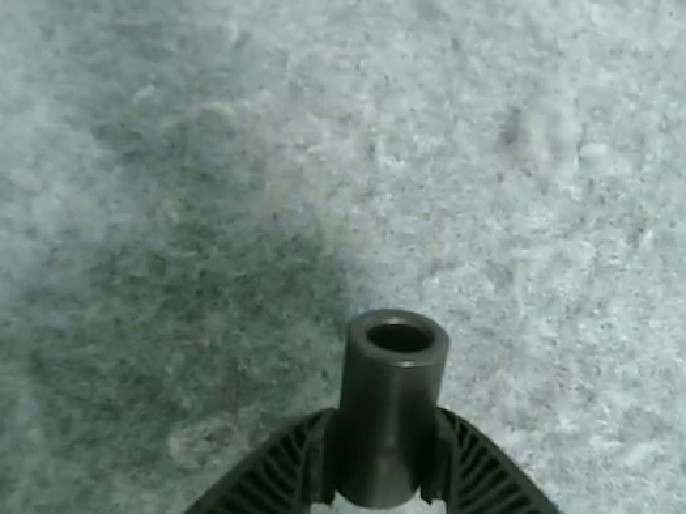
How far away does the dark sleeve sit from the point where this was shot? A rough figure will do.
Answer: approximately 4 in
